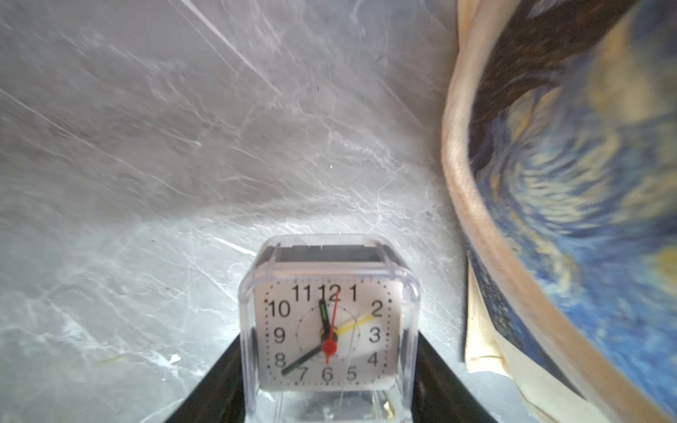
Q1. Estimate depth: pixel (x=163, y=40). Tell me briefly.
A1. It's roughly 16.5 cm from the lens.

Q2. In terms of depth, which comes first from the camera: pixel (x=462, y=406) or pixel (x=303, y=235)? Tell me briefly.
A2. Pixel (x=462, y=406) is closer.

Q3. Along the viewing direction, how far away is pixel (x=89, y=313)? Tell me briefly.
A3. 16.7 cm from the camera.

